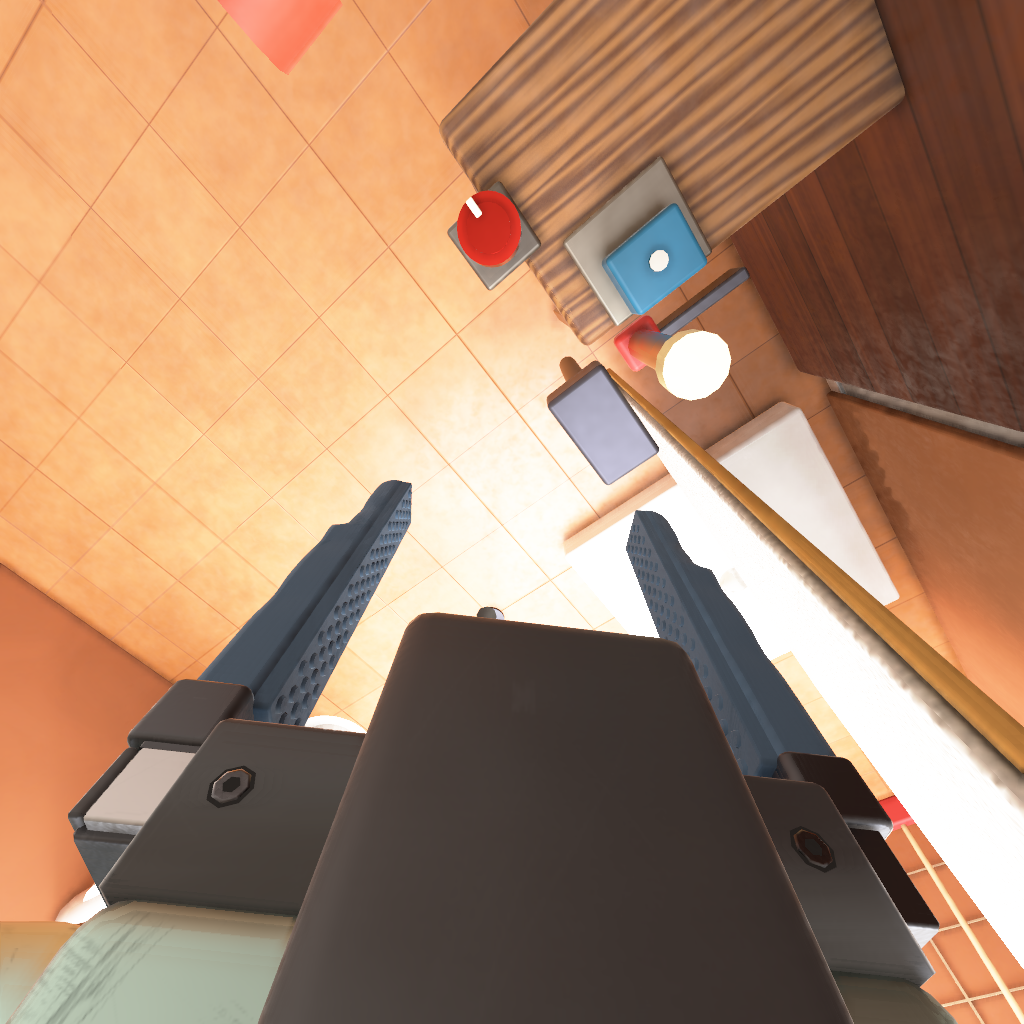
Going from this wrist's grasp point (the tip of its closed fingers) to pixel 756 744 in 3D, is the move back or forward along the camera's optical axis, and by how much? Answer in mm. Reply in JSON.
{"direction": "back", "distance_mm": 90}

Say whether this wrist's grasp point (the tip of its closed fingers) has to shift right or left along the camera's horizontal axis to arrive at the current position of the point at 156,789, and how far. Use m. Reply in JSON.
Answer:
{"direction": "left", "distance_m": 0.049}

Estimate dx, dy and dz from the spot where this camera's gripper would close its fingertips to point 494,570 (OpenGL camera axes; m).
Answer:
(-0.078, -0.248, -1.773)

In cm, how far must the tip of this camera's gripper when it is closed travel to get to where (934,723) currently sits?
30.0

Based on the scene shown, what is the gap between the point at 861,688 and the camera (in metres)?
0.495

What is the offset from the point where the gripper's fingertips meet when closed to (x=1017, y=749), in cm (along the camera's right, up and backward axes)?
(25.4, -11.9, -6.3)

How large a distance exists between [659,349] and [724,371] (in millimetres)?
74

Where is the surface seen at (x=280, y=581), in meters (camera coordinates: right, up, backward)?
(-1.018, -0.306, -2.003)

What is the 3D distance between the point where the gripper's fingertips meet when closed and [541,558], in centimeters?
175.4

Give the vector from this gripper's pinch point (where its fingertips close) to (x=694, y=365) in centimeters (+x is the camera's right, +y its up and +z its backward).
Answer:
(14.9, 12.4, -21.3)

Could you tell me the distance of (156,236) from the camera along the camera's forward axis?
1451 mm

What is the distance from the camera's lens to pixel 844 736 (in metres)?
2.290

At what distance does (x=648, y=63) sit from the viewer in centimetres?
63.5

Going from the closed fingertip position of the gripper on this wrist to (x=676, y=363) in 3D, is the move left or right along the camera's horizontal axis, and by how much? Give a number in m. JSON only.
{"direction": "right", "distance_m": 0.134}

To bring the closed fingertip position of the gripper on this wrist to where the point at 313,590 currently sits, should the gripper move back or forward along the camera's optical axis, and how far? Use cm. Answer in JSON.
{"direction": "back", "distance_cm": 6.8}

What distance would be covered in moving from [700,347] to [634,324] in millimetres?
205

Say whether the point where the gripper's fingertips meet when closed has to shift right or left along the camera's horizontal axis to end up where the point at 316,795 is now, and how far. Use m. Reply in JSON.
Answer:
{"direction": "left", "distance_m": 0.026}

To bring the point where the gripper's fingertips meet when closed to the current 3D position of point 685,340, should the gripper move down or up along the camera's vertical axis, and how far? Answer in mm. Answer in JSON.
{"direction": "up", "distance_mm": 142}

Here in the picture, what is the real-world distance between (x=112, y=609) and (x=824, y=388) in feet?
10.174

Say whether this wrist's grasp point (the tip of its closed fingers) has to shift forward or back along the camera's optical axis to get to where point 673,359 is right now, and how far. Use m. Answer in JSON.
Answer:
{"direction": "forward", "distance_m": 0.211}
